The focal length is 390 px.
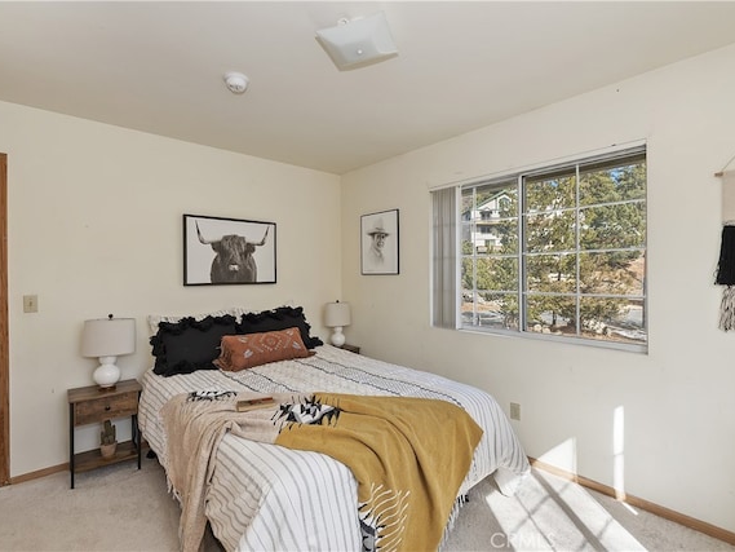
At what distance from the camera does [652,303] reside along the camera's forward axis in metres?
2.25

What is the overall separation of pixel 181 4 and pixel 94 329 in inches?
80.3

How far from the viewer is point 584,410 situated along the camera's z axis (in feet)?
8.21

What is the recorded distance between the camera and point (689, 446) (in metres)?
2.13

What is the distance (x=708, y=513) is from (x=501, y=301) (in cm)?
159

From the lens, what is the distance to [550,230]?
109 inches

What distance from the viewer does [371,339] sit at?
3.96 m

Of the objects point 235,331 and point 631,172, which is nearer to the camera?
point 631,172

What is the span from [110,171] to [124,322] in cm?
116

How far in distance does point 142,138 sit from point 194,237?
0.84m

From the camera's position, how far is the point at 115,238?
9.45 ft

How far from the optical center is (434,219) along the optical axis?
11.1 feet

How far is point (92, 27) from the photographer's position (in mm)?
1725

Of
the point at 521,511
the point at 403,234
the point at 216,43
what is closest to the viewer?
the point at 216,43

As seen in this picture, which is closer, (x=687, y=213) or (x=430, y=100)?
(x=687, y=213)

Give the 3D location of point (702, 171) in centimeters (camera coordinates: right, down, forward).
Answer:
(173, -54, 207)

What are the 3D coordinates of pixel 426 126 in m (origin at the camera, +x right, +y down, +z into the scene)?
(0.45, -1.14, 2.96)

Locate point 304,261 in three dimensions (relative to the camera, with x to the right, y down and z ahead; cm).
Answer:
(-66, -15, 401)

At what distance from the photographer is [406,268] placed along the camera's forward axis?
3.61 metres

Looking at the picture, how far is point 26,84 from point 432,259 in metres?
2.99

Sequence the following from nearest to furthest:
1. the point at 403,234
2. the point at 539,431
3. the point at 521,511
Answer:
the point at 521,511
the point at 539,431
the point at 403,234

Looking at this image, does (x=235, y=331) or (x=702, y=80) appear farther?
(x=235, y=331)

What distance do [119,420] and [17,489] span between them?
639mm
